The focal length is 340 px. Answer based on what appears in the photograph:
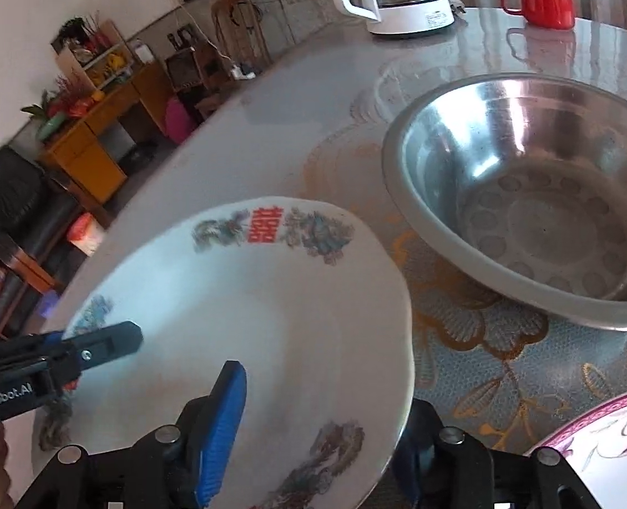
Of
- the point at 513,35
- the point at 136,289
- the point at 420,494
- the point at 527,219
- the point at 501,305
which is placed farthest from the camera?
the point at 513,35

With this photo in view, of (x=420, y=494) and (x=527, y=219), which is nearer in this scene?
(x=420, y=494)

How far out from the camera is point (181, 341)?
0.548 ft

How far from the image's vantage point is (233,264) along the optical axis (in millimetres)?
174

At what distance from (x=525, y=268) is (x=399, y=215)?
0.248 feet

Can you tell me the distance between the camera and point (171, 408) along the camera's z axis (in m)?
0.14

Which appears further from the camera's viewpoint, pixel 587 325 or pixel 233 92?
pixel 233 92

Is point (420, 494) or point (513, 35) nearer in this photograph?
point (420, 494)

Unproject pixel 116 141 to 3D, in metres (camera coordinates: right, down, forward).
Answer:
(-1.650, -0.987, 2.421)

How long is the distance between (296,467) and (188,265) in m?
0.12

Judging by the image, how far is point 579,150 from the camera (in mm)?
147

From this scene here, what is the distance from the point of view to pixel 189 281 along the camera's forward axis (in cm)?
18.0

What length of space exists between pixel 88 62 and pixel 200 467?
3.08m

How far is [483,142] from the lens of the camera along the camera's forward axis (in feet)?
0.55

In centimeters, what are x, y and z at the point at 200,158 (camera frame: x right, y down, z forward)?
(-11.5, -9.9, 32.6)

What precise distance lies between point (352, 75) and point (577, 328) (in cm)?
33.6

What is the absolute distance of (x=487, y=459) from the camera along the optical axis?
0.203 feet

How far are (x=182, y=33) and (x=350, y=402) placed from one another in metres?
2.61

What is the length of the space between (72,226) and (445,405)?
2.44m

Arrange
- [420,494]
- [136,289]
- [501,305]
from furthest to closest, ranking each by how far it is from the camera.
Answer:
[136,289] → [501,305] → [420,494]

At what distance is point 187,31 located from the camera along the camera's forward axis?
1896mm

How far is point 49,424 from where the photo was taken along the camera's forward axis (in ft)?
0.43

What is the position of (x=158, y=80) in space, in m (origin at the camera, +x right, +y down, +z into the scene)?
(-1.203, -1.401, 2.243)
